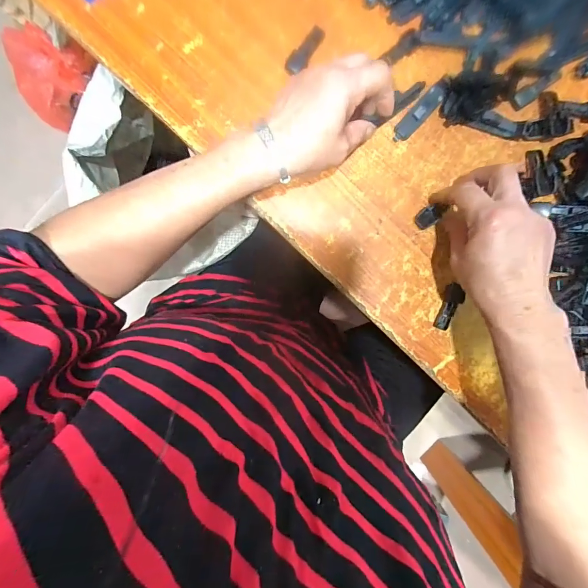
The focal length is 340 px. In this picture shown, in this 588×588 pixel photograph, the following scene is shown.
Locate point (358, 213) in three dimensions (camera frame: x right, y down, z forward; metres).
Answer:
(0.068, -0.084, 0.356)

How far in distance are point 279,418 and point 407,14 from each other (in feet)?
1.302

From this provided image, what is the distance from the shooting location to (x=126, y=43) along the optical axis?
1.093 ft

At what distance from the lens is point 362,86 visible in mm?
272

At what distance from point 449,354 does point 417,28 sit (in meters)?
0.336

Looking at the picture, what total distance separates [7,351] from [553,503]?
36.0 centimetres

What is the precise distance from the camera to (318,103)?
27.1cm

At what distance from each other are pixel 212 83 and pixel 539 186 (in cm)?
34.5

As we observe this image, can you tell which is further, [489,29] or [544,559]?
[489,29]

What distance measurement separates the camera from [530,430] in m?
0.264

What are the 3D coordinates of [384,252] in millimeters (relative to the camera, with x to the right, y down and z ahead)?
(96, -44, 360)

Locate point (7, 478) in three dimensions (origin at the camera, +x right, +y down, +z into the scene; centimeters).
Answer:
(-10.2, 6.6, 12.2)

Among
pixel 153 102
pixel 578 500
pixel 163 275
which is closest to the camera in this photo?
pixel 578 500

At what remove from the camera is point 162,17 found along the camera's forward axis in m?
0.334

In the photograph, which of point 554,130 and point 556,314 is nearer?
point 556,314

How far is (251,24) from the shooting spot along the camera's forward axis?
33.8 cm

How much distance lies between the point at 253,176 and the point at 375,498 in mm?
248

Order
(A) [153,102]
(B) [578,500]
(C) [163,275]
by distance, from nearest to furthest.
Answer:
(B) [578,500]
(A) [153,102]
(C) [163,275]

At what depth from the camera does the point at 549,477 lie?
0.830ft

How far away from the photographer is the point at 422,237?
0.361m

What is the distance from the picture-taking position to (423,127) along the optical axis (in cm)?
35.2

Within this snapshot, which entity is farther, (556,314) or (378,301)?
(378,301)

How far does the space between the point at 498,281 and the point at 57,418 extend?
304mm
